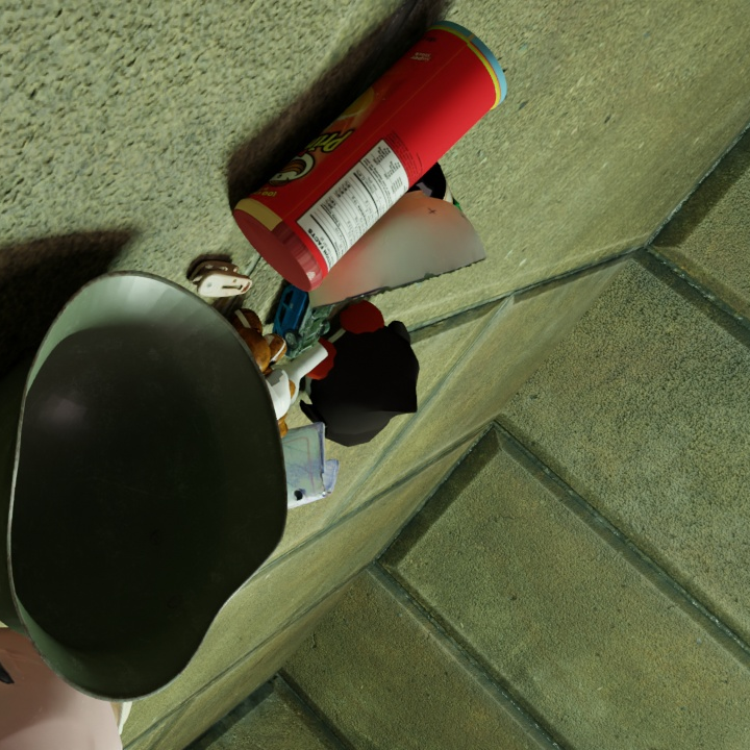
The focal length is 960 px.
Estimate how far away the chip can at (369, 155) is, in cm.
72.7
